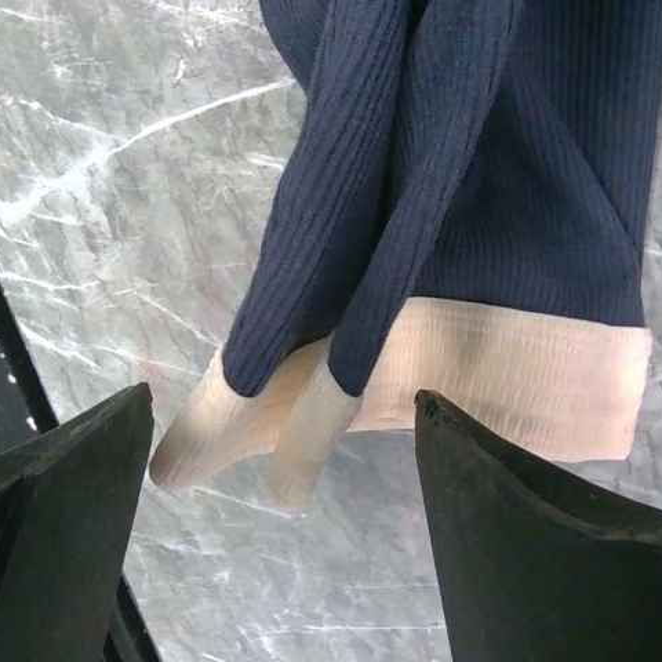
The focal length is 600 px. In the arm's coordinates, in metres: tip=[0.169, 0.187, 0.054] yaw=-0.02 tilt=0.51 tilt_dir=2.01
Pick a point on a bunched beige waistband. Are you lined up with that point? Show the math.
Bunched beige waistband: at (494, 374)
Spot straight below the gripper: (278, 403)
Error right in the image ≈ 0.053 m
Error up in the image ≈ 0.003 m
Image right, in the arm's axes = (cos(yaw), sin(yaw)) = (cos(-0.02), sin(-0.02)) = (1.000, -0.020)
Image up, in the arm's axes = (-sin(yaw), cos(yaw)) = (0.020, 1.000)
Move = error right · image right + error up · image up = 0.053 · (1.000, -0.020) + 0.003 · (0.020, 1.000) = (0.053, 0.002) m
Target = tip + move = (0.169, 0.187) + (0.053, 0.002) = (0.222, 0.189) m
Length of the move = √(0.053² + 0.002²) = 0.053 m
Lined up (within 0.02 m)? 0.053 ≥ 0.02, so no
